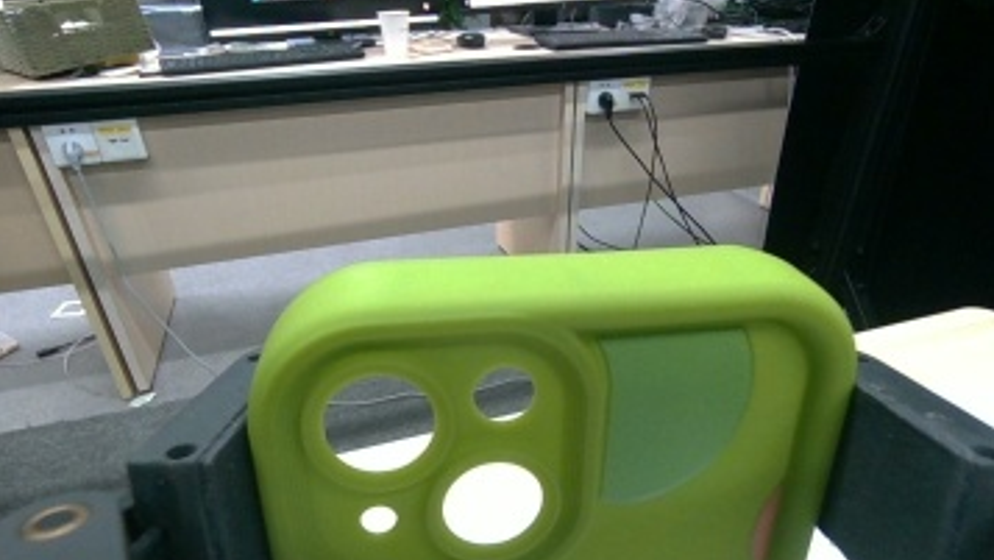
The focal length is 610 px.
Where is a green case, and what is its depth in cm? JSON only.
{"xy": [680, 349], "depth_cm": 7.7}
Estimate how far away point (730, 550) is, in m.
0.090
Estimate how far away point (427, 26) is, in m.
1.681
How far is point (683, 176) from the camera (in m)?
1.731
